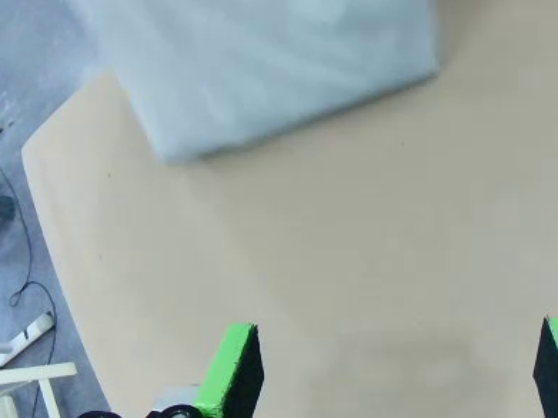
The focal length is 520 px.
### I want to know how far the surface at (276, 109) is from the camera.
Depth: 46.7 cm.

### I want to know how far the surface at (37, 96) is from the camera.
Depth: 200.5 cm.

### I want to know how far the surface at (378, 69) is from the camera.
Depth: 43.3 cm.

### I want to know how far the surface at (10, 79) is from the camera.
Depth: 212.2 cm.

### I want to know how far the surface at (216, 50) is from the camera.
Depth: 42.0 cm.

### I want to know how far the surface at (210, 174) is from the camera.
Depth: 52.6 cm.

